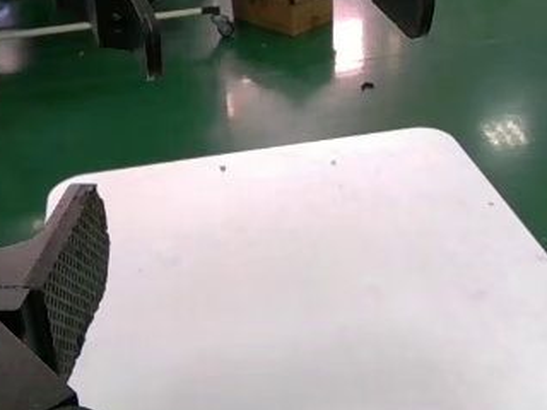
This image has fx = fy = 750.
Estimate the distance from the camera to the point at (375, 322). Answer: It's 0.79 m away.
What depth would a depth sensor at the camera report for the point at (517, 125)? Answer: About 2.36 m.
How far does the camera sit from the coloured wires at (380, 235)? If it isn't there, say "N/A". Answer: N/A
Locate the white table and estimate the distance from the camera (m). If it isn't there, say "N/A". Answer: (317, 292), 0.83 m
